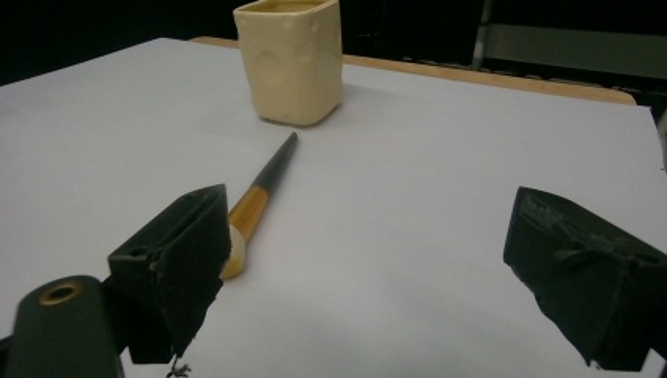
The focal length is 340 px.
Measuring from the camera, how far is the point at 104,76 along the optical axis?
20.96 inches

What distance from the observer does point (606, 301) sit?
0.063 m

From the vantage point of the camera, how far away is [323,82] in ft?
1.099

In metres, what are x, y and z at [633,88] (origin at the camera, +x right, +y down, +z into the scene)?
(1.227, -0.411, 1.382)

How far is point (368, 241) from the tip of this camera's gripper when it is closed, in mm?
119

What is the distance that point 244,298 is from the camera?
199 mm

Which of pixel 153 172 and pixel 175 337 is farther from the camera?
pixel 153 172

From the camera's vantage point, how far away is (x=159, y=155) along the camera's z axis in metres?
0.333

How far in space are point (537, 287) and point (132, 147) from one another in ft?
1.224

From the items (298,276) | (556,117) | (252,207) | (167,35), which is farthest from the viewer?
(167,35)

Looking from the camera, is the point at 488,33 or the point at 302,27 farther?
the point at 488,33

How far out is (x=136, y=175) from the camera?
30.6 centimetres

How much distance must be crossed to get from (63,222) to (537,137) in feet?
1.340

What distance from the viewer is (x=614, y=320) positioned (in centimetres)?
6.3

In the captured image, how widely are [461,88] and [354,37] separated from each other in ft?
4.780

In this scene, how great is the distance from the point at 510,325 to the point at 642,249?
0.133 meters

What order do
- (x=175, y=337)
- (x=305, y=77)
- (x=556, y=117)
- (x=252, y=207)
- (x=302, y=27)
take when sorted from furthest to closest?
(x=556, y=117)
(x=305, y=77)
(x=302, y=27)
(x=252, y=207)
(x=175, y=337)

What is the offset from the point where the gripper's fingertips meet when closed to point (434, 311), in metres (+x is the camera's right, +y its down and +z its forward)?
(0.047, 0.057, 0.072)

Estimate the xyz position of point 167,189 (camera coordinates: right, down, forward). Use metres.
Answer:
(-0.139, 0.000, 0.287)

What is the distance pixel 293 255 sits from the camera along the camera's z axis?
0.729 ft

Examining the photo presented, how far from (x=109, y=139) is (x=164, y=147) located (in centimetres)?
7.4

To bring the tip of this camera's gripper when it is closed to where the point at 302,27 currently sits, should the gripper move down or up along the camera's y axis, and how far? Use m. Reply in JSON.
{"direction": "up", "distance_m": 0.147}

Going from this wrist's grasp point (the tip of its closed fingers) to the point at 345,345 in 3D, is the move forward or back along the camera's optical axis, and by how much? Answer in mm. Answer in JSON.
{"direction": "forward", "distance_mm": 60}

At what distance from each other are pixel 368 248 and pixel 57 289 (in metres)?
0.179

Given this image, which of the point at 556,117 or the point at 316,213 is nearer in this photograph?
the point at 316,213

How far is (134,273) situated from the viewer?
63mm

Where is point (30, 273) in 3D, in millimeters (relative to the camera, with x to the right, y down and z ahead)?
(-199, 55, 223)
